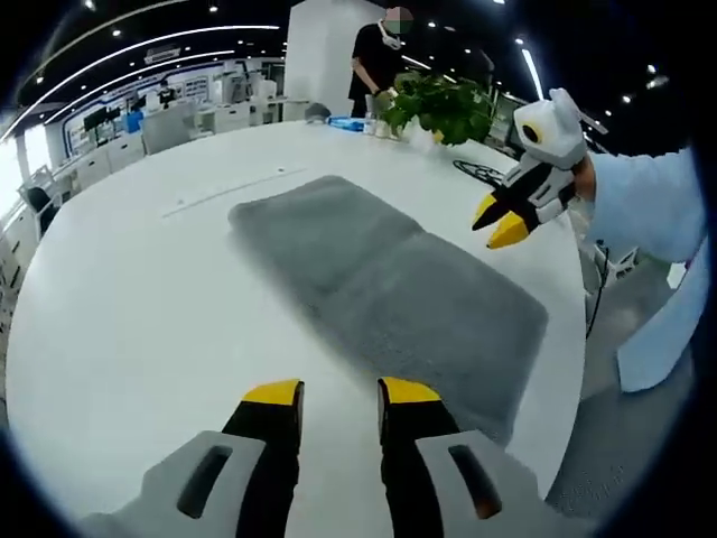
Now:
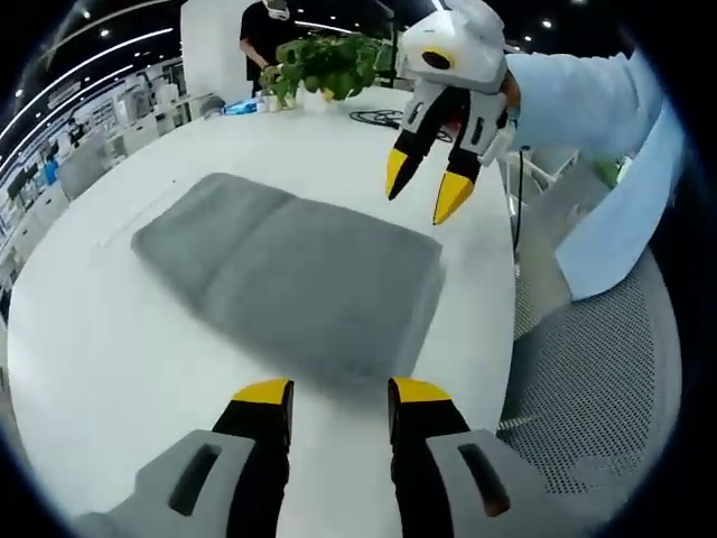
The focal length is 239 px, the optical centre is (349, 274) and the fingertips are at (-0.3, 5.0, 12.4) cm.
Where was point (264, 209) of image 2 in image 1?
[395, 230]
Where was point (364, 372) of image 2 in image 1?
[475, 411]
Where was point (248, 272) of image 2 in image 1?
[381, 292]
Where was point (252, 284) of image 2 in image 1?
[386, 305]
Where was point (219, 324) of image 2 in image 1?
[340, 332]
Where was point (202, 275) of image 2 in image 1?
[325, 275]
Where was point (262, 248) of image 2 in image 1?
[396, 270]
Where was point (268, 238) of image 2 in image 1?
[400, 261]
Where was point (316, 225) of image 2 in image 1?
[446, 264]
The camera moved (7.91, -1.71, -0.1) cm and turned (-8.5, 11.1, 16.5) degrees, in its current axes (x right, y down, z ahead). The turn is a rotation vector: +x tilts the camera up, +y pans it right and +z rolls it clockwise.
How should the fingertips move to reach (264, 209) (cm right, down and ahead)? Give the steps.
In image 1: (395, 230)
Lens distortion: too large to triangulate
Estimated depth ≈ 26.0 cm
Right of the camera ≈ -9.9 cm
Down from the camera ≈ -7.6 cm
From the fingertips = (right, down, depth) − fingertips = (-9.9, -7.6, 26.0) − (-0.3, 5.0, 12.4) = (-9.6, -12.6, 13.6) cm
Between the fingers? no
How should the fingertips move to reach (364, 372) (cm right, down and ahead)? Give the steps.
In image 1: (475, 411)
Lens distortion: too large to triangulate
Estimated depth ≈ 15.9 cm
Right of the camera ≈ 1.0 cm
Down from the camera ≈ 7.0 cm
From the fingertips = (right, down, depth) − fingertips = (1.0, 7.0, 15.9) − (-0.3, 5.0, 12.4) = (1.3, 2.0, 3.5) cm
Between the fingers? no
